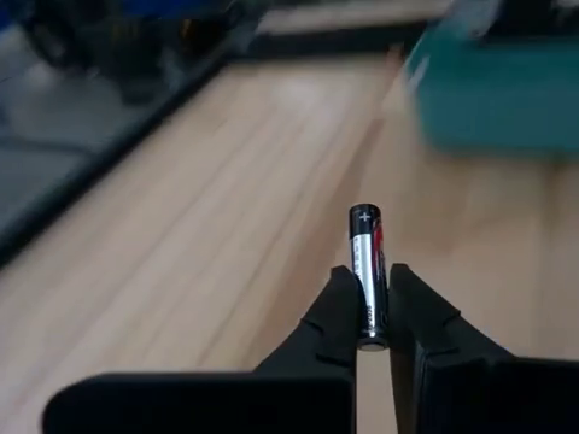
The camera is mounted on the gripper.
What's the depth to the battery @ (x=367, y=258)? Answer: 10.1 centimeters
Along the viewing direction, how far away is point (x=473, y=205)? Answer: 24.0 centimeters
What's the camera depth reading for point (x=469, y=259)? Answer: 21.2 centimeters
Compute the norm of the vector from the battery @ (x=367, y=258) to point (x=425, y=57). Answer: 26.2 centimeters
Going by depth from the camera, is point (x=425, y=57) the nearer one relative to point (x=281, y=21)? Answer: yes
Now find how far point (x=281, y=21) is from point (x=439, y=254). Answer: 48.2 centimeters
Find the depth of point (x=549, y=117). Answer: 22.8 centimeters
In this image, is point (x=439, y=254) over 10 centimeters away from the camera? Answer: yes
